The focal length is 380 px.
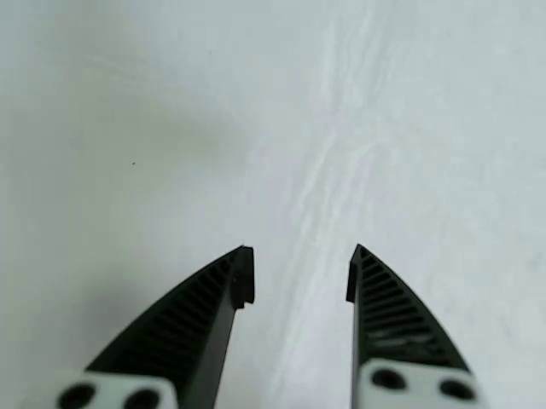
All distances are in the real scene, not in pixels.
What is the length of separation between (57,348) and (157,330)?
19.2 cm

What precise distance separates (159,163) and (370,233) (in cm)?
12.9

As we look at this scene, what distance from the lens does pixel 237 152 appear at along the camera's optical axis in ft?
0.73

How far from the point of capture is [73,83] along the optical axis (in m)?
0.24

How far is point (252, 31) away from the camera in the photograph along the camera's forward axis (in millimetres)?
220

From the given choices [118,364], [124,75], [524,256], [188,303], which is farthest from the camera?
[124,75]

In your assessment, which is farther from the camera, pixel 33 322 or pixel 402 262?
pixel 33 322

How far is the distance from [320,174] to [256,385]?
0.13 meters

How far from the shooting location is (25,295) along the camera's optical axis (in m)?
0.24

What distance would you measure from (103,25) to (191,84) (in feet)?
0.22

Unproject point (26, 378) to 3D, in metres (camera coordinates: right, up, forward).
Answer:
(-0.155, -0.109, 0.243)

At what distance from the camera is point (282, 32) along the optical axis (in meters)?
0.22

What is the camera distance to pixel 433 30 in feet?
0.68

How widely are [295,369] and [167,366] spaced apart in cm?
15.4

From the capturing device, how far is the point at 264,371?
0.22 meters

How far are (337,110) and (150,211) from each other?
0.406 ft

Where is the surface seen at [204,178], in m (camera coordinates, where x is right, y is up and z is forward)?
(-0.040, 0.016, 0.226)

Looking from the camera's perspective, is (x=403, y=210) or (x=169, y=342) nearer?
(x=169, y=342)

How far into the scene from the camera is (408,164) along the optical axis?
0.690ft

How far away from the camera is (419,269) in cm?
21.1

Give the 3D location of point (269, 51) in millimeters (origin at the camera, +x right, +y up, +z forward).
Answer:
(-2, 88, 219)

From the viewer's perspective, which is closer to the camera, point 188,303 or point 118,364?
point 118,364

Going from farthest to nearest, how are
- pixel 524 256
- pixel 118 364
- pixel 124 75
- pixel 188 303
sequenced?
pixel 124 75 > pixel 524 256 > pixel 188 303 > pixel 118 364
